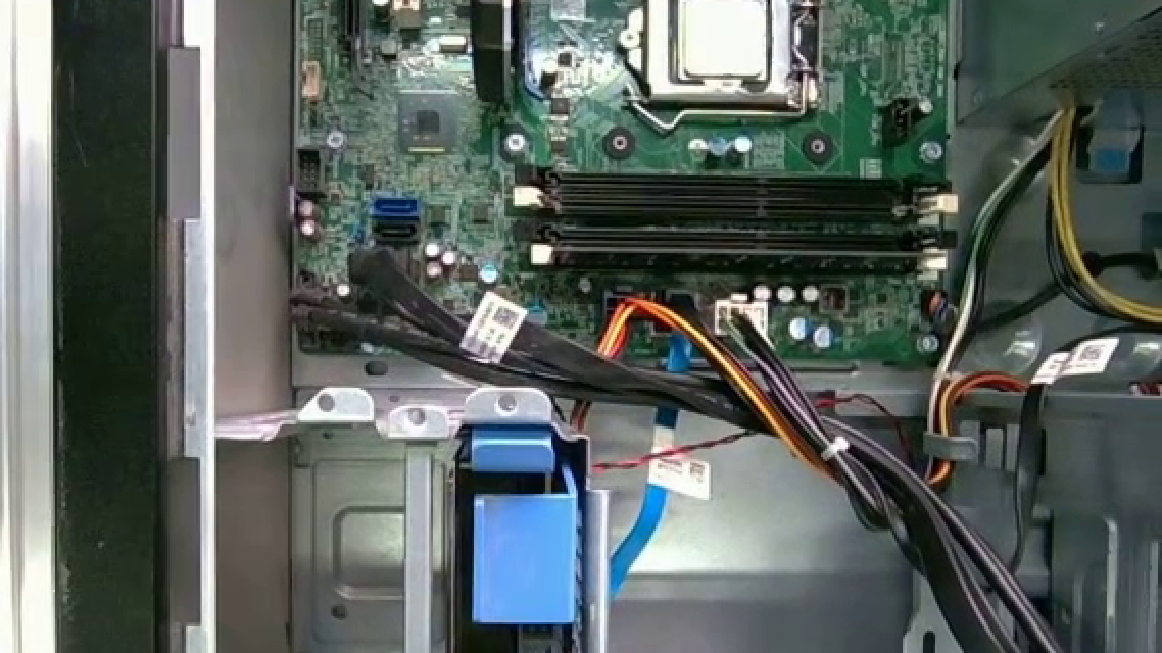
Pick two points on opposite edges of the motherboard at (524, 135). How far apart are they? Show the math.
Physical size ≈ 24.4 cm
Endpoints: (295, 135), (946, 135)
Apparent size = 946 - 295 = 651 px
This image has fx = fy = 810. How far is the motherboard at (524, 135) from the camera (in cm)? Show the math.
Distance from the camera = focal length * physical size / apparent size = 810 * 24.4 / 651 = 30.4 cm
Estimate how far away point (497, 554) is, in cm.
16.1
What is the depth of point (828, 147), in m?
0.300
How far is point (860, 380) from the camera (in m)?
0.312
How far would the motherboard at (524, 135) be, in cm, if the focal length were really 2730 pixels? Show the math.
Distance from the camera = focal length * physical size / apparent size = 2730 * 24.4 / 651 = 102.3 cm
